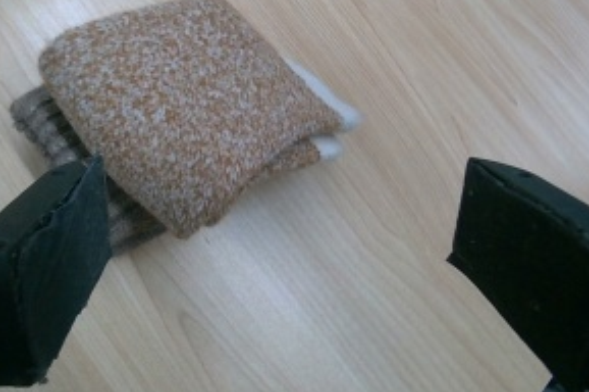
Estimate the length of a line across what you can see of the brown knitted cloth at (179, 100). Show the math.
True span ≈ 8.8 cm
Edge pixels: (100, 21), (256, 177)
Apparent span = √((256 − 100)² + (177 − 21)²) = 221 px
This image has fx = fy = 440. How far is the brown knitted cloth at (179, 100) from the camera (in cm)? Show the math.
Distance from the camera = focal length × true span ÷ apparent span = 440 × 8.8 ÷ 221 = 17.5 cm
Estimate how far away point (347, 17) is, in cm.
30.9
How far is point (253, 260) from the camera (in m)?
0.24
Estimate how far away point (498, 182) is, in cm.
8.3
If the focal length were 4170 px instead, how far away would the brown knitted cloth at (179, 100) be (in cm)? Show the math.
Distance from the camera = focal length × true span ÷ apparent span = 4170 × 8.8 ÷ 221 = 166.0 cm
